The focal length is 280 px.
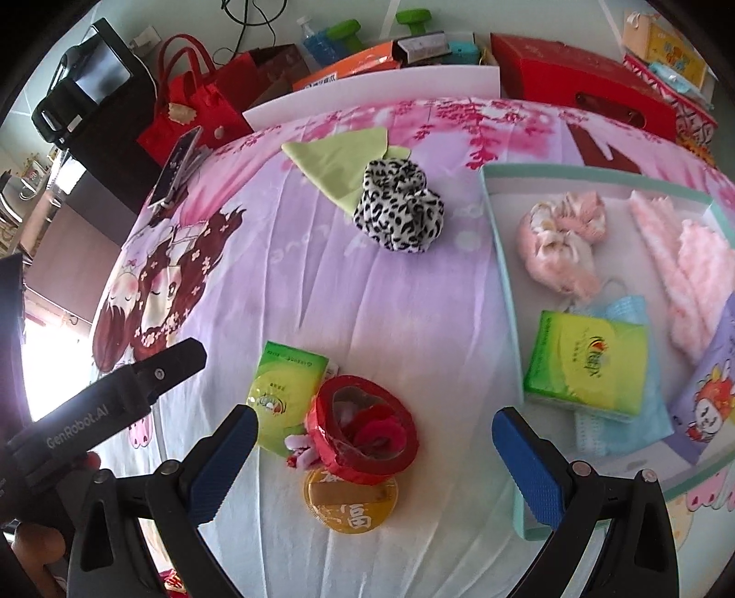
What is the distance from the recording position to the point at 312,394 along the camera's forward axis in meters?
0.150

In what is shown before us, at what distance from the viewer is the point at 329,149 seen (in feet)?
0.869

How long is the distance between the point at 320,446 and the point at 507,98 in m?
0.453

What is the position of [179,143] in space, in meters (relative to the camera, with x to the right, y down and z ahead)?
(-0.360, -0.339, 0.353)

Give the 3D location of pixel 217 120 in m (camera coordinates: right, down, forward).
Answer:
(-0.287, -0.380, 0.363)

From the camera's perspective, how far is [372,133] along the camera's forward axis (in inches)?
10.23

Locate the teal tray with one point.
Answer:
[494, 239]

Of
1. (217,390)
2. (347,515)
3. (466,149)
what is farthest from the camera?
(466,149)

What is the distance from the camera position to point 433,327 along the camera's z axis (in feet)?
0.549

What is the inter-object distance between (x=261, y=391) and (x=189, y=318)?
0.452 ft

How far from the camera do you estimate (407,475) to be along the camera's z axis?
0.140 meters

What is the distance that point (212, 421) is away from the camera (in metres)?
0.183

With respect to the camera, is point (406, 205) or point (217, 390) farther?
point (217, 390)

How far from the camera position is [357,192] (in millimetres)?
215

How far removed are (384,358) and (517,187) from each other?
0.540 feet

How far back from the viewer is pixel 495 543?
0.362ft

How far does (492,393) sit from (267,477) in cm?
15.1

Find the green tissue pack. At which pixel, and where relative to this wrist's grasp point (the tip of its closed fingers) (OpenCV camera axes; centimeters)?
[286, 396], offset (-4.9, 0.4, 2.2)

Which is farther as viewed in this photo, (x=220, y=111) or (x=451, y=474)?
(x=220, y=111)
